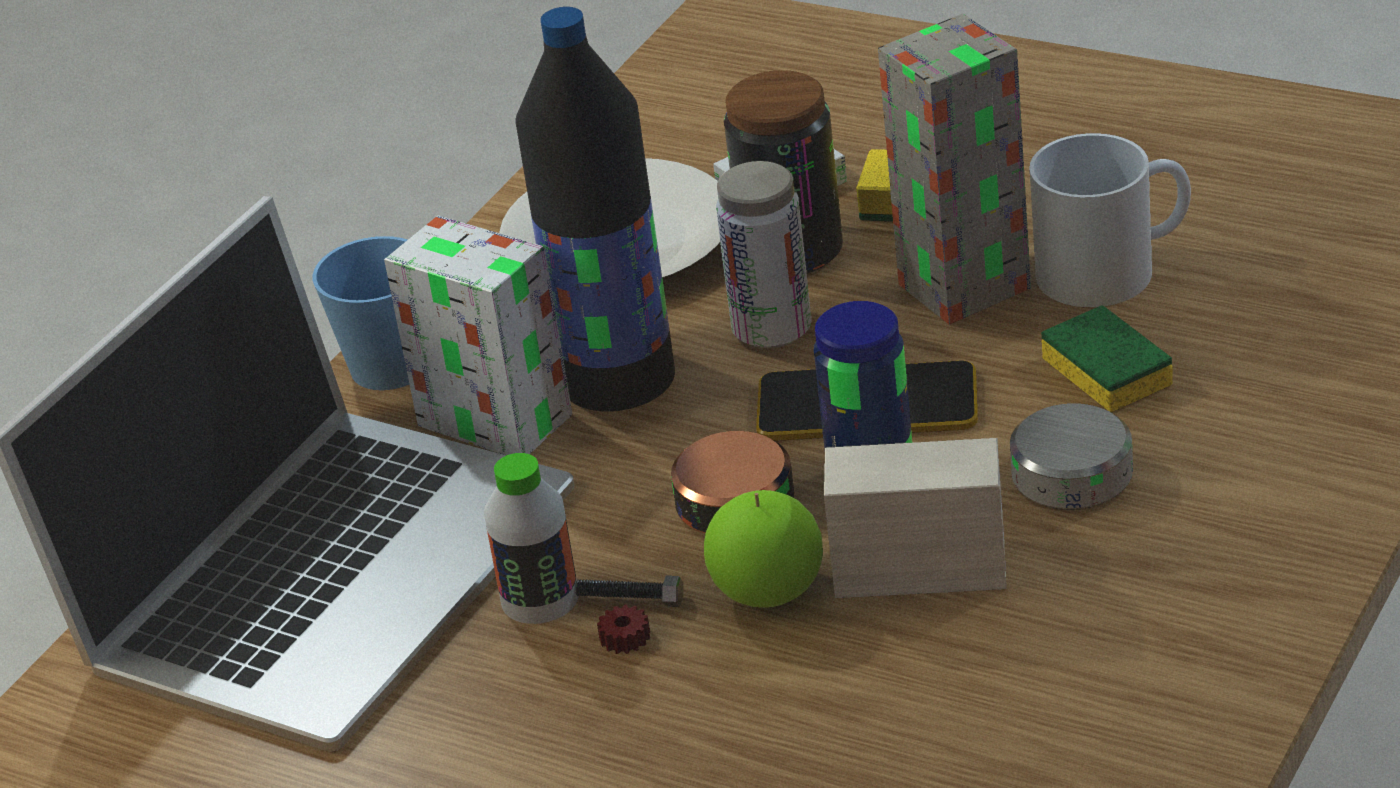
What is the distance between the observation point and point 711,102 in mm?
2697

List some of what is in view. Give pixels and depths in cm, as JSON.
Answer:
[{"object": "jar", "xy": [763, 254], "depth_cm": 233.9}, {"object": "mug", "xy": [1097, 218], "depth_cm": 234.6}]

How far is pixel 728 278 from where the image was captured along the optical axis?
2.37 m

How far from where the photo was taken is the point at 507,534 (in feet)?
6.96

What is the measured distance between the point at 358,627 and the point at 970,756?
0.44m

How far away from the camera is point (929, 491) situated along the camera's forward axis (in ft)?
6.86

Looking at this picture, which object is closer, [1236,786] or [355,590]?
[1236,786]

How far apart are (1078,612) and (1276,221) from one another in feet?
1.59

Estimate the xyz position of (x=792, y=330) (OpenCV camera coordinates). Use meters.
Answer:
(0.070, -0.048, 2.385)

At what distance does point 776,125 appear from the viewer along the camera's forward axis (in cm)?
238.7

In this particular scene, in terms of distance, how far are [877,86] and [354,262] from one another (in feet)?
1.71

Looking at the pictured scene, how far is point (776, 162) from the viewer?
240.3cm

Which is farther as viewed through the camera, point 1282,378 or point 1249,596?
point 1282,378

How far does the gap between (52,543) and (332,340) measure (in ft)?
4.80

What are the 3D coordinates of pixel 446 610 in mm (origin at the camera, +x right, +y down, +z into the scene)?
(-174, 148, 2168)

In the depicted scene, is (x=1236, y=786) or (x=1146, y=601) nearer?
(x=1236, y=786)

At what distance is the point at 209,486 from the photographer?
2.25 metres

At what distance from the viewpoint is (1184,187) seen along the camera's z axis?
2.40m
